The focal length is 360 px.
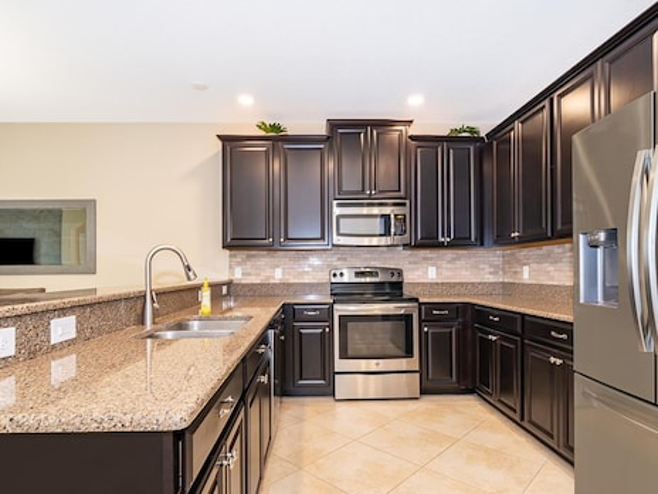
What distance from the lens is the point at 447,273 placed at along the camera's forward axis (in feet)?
12.8

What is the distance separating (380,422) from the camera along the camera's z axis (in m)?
2.64

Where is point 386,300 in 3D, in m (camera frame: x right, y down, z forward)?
(0.50, 0.48, 3.19)

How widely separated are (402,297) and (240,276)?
1.70m

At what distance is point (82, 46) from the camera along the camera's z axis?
2.56 meters

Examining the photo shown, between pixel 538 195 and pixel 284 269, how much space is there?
2.37 metres

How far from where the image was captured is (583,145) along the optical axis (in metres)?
1.63

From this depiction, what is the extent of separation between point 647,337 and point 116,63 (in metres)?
3.53

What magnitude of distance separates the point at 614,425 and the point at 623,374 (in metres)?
0.22

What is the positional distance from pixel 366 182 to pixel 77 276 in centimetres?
322

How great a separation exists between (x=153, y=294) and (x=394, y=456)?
172 centimetres

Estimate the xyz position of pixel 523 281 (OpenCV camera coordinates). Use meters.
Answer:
(1.88, 0.35, 3.53)

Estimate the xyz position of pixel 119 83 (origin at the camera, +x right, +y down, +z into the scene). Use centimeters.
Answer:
(-177, -137, 306)

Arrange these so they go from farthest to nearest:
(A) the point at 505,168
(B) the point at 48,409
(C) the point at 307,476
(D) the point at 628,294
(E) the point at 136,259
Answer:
(E) the point at 136,259
(A) the point at 505,168
(C) the point at 307,476
(D) the point at 628,294
(B) the point at 48,409

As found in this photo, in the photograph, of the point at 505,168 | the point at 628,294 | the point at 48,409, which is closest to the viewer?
the point at 48,409

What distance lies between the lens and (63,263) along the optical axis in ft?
12.3

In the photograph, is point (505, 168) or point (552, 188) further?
point (505, 168)

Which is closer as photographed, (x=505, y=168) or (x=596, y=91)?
(x=596, y=91)

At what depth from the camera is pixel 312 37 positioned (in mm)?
2482

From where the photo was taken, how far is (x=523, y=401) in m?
2.46

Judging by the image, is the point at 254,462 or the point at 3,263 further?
the point at 3,263

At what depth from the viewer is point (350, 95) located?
3.31 m

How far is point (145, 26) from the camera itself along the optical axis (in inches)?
92.7
